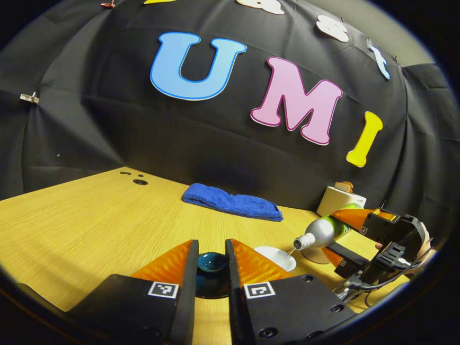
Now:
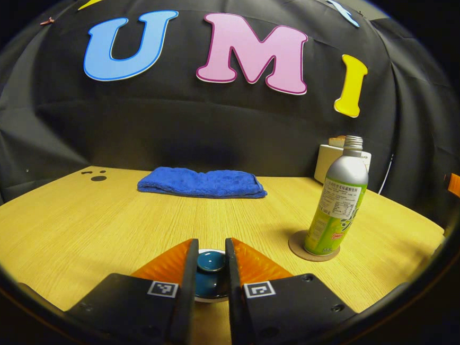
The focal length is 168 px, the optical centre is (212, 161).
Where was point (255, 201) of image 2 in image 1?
[275, 223]
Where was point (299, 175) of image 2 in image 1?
[304, 208]
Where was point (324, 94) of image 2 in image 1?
[341, 145]
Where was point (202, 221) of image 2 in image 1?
[241, 234]
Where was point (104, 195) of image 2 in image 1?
[152, 199]
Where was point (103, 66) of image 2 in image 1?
[171, 81]
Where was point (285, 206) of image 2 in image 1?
[295, 230]
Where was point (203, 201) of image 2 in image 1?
[237, 218]
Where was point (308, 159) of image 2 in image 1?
[315, 196]
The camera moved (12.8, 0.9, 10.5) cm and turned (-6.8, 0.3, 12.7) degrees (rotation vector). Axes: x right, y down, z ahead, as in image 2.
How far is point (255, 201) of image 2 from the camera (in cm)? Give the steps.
Same point in image 1: (275, 223)
Lens distortion: too large to triangulate
Depth ≈ 39.1 cm
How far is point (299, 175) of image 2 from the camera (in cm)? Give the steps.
Same point in image 1: (304, 208)
Lens distortion: too large to triangulate
Depth ≈ 60.5 cm
